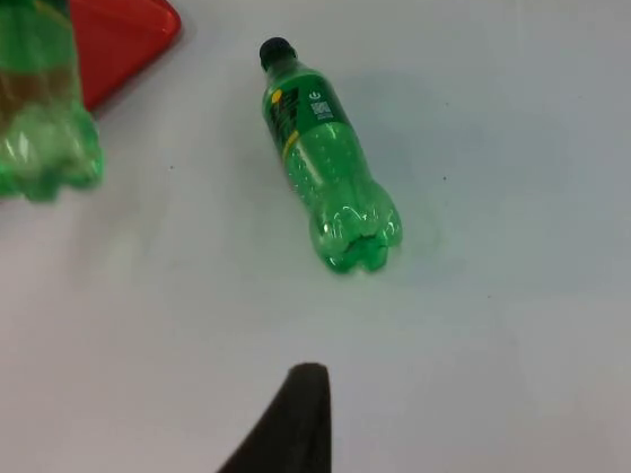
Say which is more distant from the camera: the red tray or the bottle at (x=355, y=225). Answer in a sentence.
Of the red tray and the bottle at (x=355, y=225), the more distant from the viewpoint is the red tray.
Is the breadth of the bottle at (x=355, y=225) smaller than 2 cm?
no
